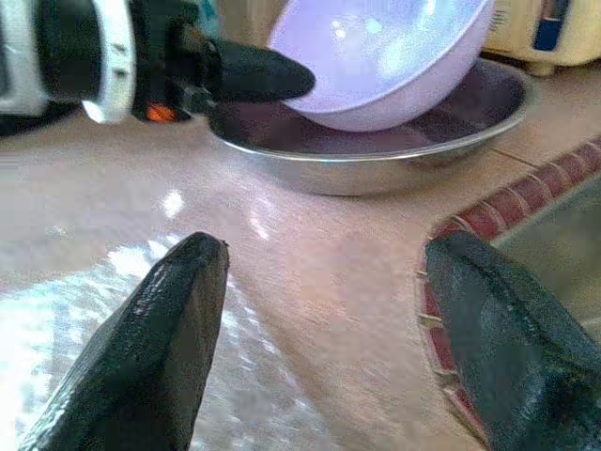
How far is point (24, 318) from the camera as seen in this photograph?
0.152m

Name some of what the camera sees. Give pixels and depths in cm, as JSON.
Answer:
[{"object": "dish", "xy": [376, 170], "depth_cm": 16.4}, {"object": "bowl", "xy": [376, 55], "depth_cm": 26.6}]

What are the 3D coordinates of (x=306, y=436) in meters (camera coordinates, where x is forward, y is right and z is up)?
(0.106, 0.002, -0.061)

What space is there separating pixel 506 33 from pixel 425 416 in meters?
0.294

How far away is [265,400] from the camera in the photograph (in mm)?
116

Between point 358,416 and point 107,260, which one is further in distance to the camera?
point 107,260

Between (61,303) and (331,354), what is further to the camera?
(61,303)

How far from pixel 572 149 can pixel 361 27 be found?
162 mm

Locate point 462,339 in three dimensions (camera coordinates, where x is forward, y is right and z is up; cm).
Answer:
(8.1, 3.5, -2.6)

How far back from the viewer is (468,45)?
0.173 meters

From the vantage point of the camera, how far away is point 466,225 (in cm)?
17.3

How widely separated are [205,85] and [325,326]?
4.92 inches

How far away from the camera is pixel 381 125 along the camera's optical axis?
0.212 metres

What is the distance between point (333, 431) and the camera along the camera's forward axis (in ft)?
0.351

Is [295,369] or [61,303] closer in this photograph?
[295,369]

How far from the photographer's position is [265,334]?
136mm

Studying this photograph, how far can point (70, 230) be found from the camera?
8.12 inches

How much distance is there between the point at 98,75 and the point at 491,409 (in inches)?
6.87
